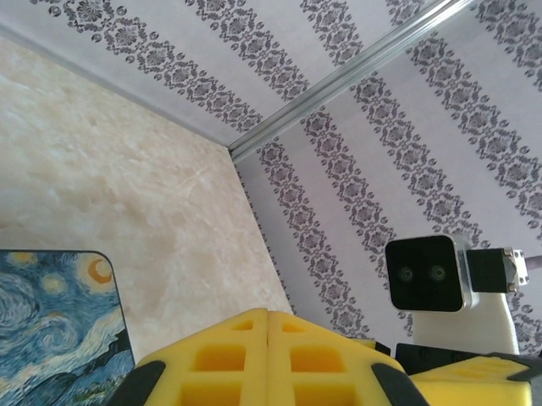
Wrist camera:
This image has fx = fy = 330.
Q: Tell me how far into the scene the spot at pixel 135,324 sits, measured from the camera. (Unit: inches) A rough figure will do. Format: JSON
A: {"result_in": 14}
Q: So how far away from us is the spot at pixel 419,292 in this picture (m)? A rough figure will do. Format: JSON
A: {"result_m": 0.18}
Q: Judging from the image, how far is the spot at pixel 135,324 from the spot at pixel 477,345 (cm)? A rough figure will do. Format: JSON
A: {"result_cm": 31}
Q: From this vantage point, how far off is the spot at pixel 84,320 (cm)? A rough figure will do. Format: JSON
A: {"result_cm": 23}
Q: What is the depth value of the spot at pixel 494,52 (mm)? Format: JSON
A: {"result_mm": 625}
